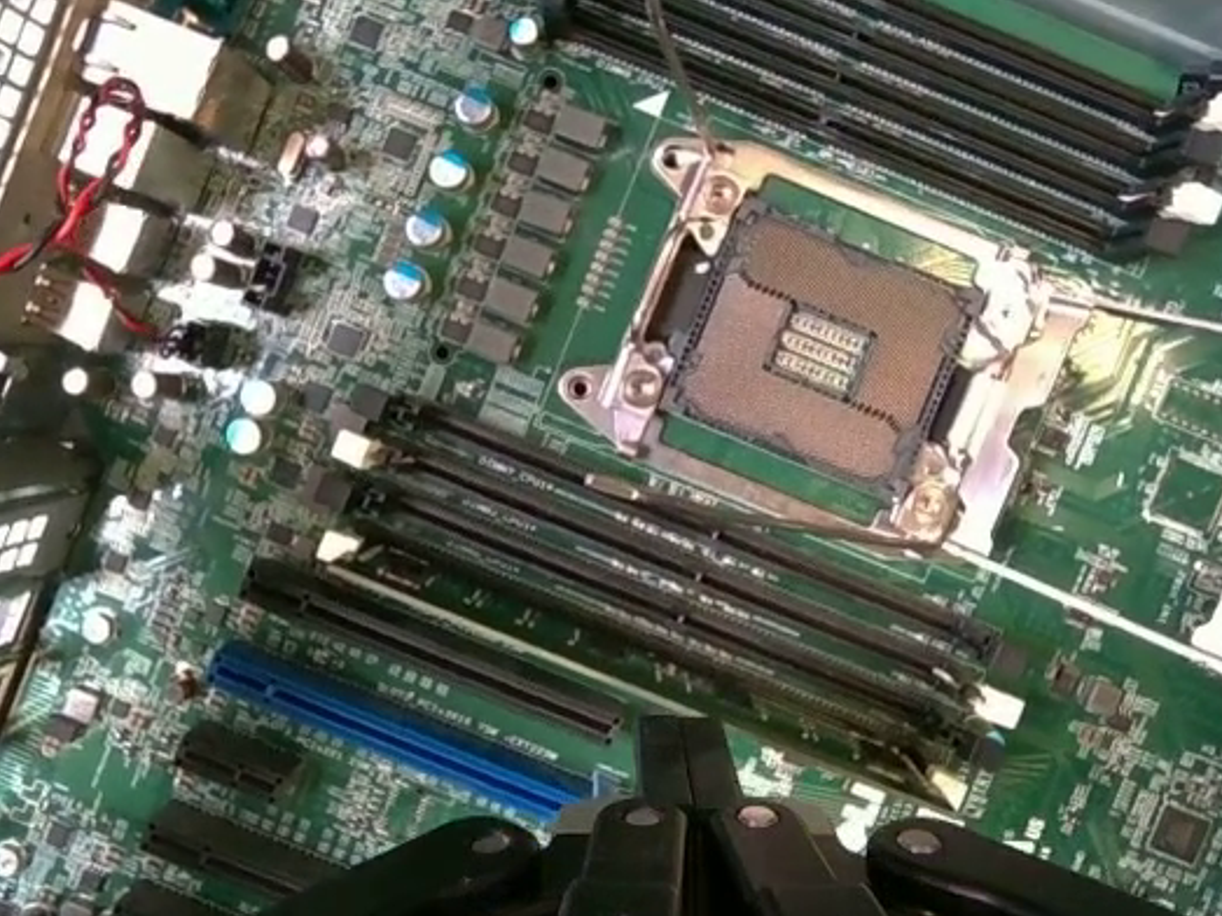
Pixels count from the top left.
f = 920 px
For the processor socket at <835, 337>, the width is 3.4 inches.
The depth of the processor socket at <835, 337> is 8.2 inches.
